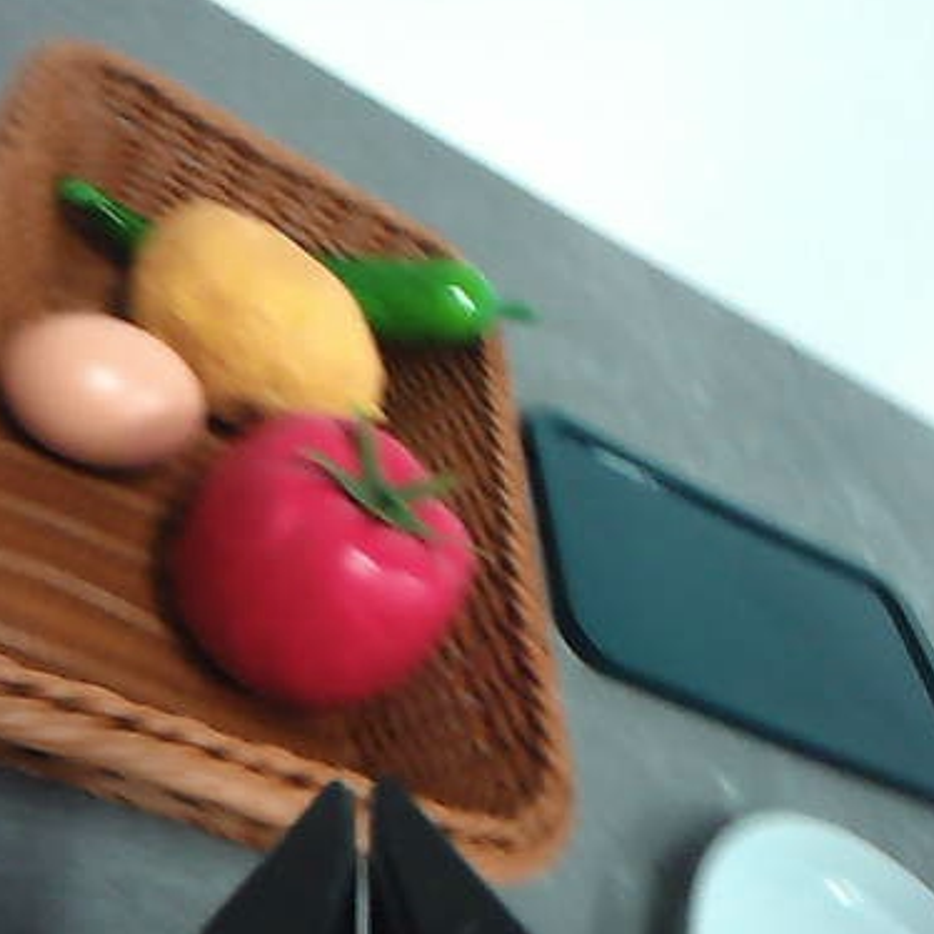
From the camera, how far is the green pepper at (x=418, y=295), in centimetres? Around 41.6 centimetres.
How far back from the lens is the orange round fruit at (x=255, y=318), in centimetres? It's roughly 35.4 centimetres from the lens.
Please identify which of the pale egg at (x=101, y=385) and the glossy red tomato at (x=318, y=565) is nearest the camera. Going with the glossy red tomato.
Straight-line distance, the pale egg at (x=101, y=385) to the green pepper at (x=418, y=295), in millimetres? The distance is about 143 millimetres.
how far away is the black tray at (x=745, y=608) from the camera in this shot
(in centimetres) 54.2 centimetres from the camera.
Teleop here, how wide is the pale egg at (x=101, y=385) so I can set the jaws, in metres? Approximately 0.058 metres.
